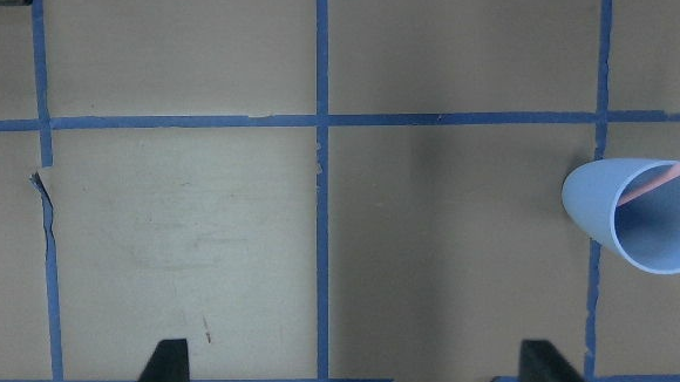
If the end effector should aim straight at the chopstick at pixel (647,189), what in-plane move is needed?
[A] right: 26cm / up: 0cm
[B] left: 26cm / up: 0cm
[A]
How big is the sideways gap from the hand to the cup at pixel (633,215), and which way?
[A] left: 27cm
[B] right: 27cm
[B]
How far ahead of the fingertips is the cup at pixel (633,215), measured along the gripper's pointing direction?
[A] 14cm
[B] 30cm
[B]
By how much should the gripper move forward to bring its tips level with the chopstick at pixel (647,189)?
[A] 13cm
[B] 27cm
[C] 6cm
[B]
